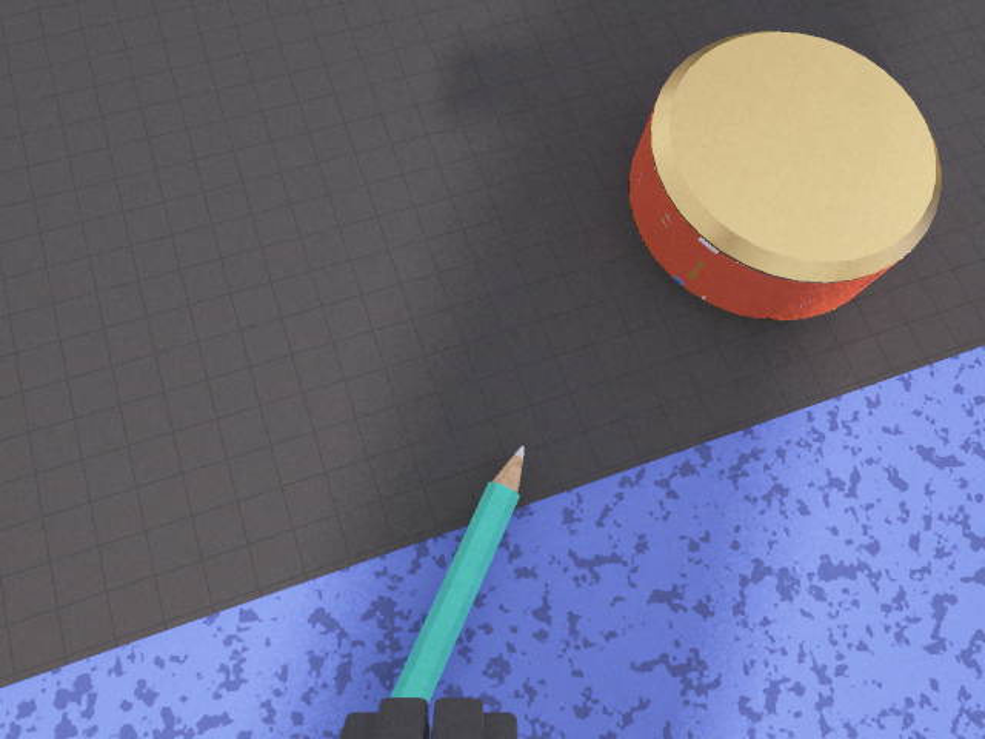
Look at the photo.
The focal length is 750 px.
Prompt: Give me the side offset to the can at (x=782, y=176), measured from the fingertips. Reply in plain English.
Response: Taken left-right from the claw, the can at (x=782, y=176) is located 8.8 cm to the right.

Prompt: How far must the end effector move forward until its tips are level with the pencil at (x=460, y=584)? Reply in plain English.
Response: Along the tool axis, the pencil at (x=460, y=584) sits beyond the tool tip by 7.9 cm.

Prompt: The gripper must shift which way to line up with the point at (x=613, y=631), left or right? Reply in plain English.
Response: To grasp the point at (x=613, y=631), the jaws have to slide right.

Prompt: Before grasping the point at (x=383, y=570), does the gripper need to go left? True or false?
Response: True

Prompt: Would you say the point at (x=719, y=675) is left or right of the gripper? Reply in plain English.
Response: To line up with the point at (x=719, y=675), the gripper must shift right.

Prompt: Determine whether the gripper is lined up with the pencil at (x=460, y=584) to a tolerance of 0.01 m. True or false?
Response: False

